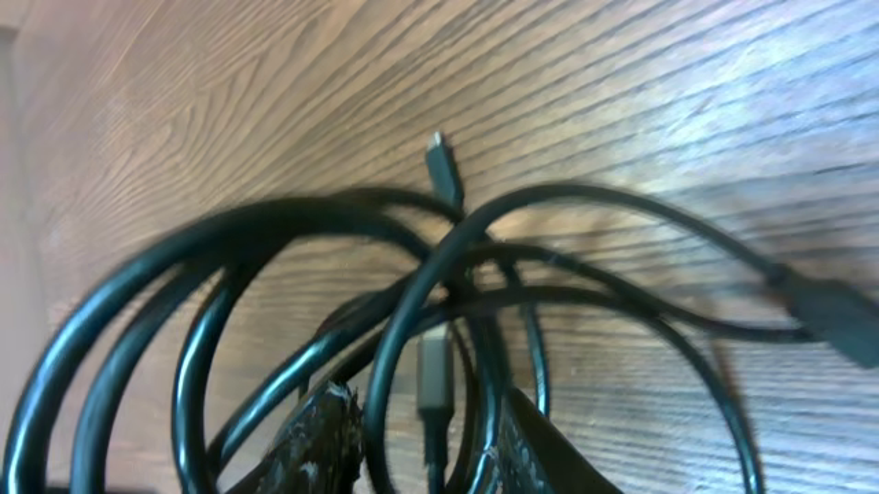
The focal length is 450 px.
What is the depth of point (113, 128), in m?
0.431
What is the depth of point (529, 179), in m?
0.170
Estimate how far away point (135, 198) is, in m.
0.409
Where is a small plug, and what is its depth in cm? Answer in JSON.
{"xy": [828, 303], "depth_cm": 11.7}
